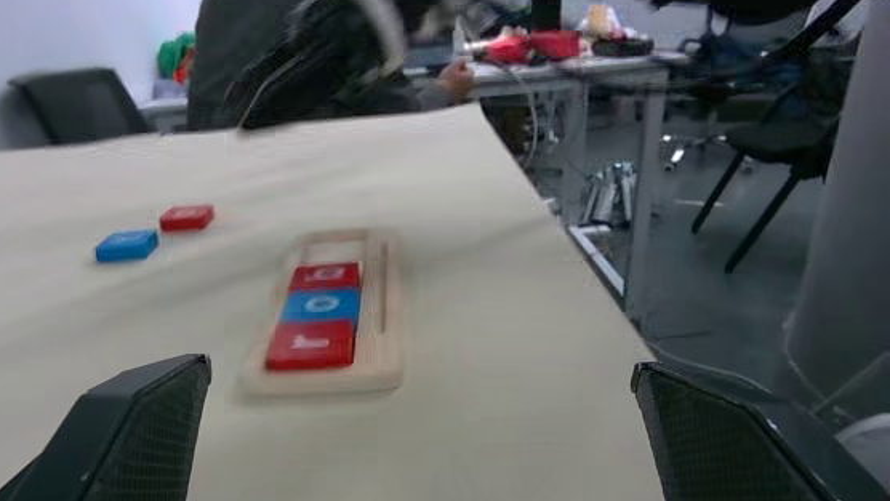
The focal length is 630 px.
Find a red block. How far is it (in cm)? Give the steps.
Pixel: (301, 346)
Edge pixels: (270, 348), (354, 343)
Size in pixels = √((354 - 270)² + (348 - 343)²) = 84 px
Real size ≈ 3.2 cm
Distance from the camera = focal length × real size / size in pixels = 630 × 3.2 / 84 = 24.0 cm
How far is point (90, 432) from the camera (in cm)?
7.0
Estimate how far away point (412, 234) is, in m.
0.364
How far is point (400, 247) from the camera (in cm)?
34.6
